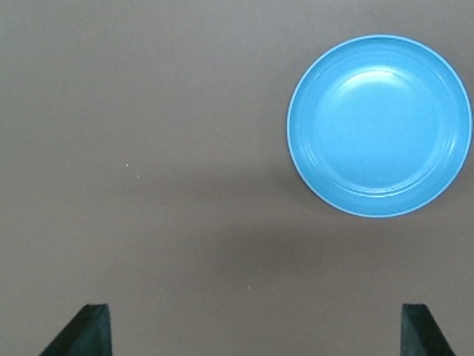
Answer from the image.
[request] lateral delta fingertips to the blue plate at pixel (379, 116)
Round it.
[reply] About 0.11 m right, I think.
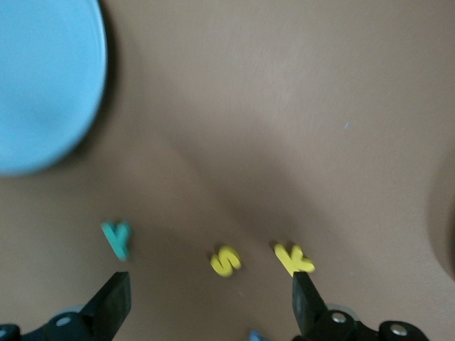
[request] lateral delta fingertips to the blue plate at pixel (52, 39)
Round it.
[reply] About 0.13 m left, I think.
